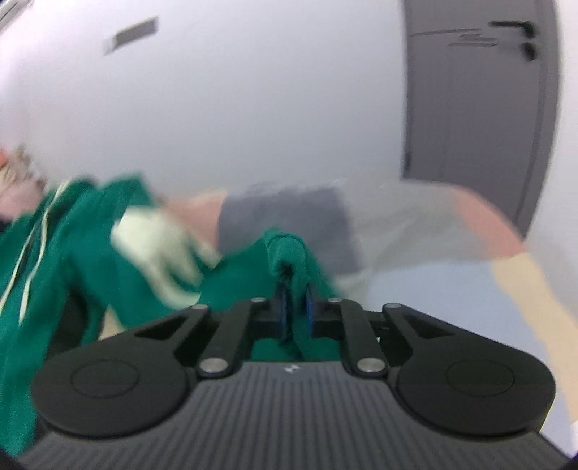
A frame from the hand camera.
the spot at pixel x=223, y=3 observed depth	889 millimeters.
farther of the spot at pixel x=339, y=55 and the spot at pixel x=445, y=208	The spot at pixel x=339, y=55.
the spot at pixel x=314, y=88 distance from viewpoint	1143 millimeters.
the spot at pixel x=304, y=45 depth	1026 millimeters.
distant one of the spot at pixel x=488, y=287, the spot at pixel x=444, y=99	The spot at pixel x=444, y=99.
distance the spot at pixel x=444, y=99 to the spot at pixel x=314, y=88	601 millimeters.
